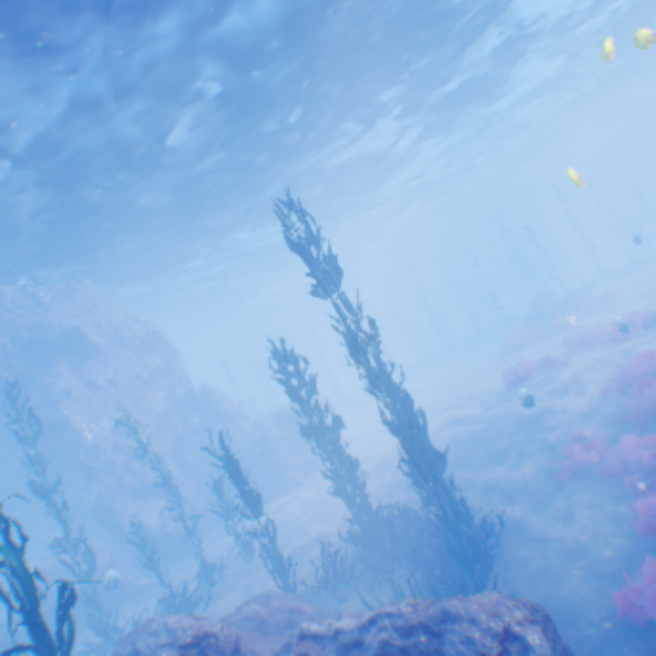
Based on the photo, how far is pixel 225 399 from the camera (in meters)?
30.7

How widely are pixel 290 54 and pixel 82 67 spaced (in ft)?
21.3

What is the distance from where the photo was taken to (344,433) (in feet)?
114

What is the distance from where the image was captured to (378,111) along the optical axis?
26314 mm

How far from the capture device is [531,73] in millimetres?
32129

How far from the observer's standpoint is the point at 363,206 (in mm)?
43847

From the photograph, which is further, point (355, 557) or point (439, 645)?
point (355, 557)

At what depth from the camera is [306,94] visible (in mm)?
21053

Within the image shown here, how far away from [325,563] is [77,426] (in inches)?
522

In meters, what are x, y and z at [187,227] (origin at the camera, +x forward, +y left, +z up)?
(28.91, 6.72, 4.92)

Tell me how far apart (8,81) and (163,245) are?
54.5ft

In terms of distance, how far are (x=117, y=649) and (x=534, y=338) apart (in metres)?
26.4

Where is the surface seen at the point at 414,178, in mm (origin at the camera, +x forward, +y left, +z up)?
(43090, -6219, 10916)

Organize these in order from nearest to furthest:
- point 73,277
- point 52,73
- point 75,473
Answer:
point 52,73 < point 75,473 < point 73,277

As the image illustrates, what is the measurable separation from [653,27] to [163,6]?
34.0 m

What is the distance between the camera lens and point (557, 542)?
1295 centimetres

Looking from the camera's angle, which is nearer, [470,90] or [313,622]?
[313,622]

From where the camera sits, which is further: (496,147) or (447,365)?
(496,147)

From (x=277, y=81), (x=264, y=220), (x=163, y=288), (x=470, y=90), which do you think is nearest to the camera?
(x=277, y=81)

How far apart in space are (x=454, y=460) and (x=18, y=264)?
17.5 meters

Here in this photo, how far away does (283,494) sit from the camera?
25.8 metres

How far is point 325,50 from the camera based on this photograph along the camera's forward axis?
734 inches

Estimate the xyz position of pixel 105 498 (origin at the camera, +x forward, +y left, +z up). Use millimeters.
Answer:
(22580, 8044, -6052)
